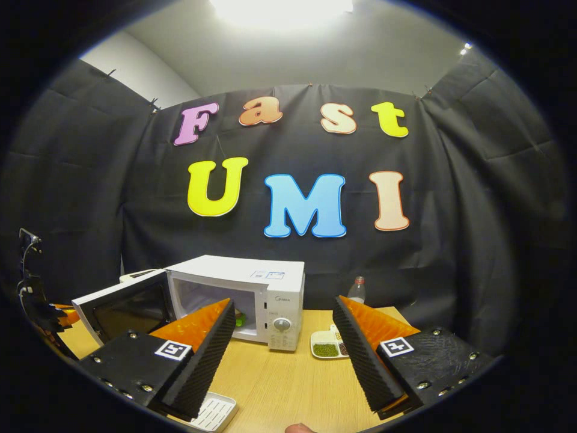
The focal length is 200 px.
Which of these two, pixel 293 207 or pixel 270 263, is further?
pixel 293 207

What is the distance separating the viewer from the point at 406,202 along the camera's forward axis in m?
0.77

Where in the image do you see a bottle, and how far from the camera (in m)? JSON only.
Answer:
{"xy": [356, 290], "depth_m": 0.582}

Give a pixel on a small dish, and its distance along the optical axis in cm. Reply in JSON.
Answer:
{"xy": [329, 345], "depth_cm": 43.0}

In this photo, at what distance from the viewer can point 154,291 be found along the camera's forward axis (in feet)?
1.31

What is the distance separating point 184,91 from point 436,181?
9.453 feet

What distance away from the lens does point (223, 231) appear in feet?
2.79

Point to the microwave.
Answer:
[255,298]

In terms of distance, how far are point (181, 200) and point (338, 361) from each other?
0.99 meters

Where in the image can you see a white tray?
(213, 412)

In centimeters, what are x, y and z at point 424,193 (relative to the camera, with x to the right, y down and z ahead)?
(65.2, -12.6, 76.1)

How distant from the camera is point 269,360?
1.209 ft

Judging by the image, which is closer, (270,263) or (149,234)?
(270,263)

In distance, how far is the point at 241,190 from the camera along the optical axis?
0.87 meters

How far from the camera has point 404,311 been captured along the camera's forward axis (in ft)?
2.27

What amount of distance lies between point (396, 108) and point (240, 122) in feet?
2.98

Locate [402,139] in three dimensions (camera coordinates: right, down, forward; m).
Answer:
(0.601, -0.456, 0.812)

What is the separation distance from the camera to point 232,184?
870 mm

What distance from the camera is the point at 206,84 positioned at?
73.15 inches

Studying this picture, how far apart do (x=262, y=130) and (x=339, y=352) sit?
3.565 feet
